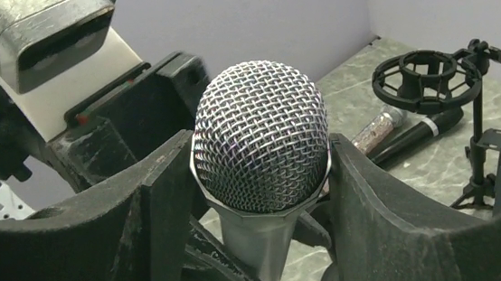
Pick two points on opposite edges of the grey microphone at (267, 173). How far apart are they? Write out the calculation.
Physical size ≈ 4.2 cm
Opposite edges: (193, 140), (317, 196)
Size in pixels = √((317 - 193)² + (196 - 140)²) = 136 px
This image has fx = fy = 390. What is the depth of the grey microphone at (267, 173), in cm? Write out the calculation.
Distance = focal length × physical size / size in pixels = 390 × 4.2 / 136 = 12.0 cm
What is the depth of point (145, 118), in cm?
19.0
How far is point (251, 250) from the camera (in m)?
0.158
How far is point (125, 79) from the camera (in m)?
0.192
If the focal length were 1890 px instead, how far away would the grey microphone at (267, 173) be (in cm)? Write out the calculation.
Distance = focal length × physical size / size in pixels = 1890 × 4.2 / 136 = 58.4 cm
